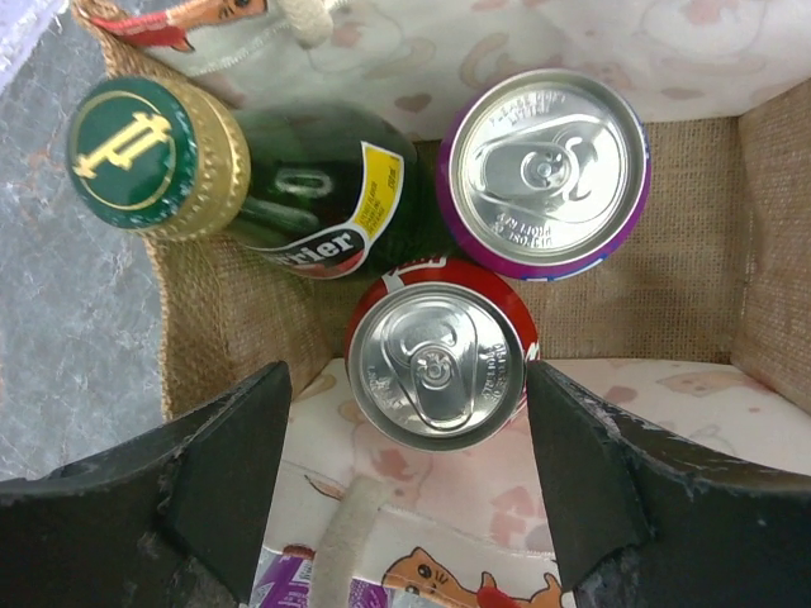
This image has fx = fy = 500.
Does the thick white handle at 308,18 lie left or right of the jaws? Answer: left
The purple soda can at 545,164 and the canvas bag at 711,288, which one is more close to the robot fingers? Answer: the purple soda can
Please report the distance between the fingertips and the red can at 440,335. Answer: 14 millimeters
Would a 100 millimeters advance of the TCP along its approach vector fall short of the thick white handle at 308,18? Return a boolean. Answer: false
